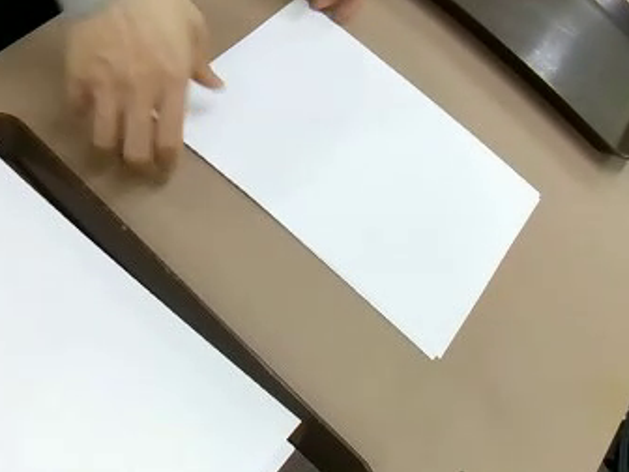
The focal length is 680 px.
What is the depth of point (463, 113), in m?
0.603
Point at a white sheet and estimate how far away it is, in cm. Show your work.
Location: (315, 128)
Edges: (229, 49), (490, 280)
Size in pixels = √((490 - 229)² + (280 - 49)²) = 349 px
Physical size ≈ 29.8 cm
Depth = focal length × physical size / size in pixels = 680 × 29.8 / 349 = 58.1 cm
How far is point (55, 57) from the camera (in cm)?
52.0
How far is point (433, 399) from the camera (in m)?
0.490
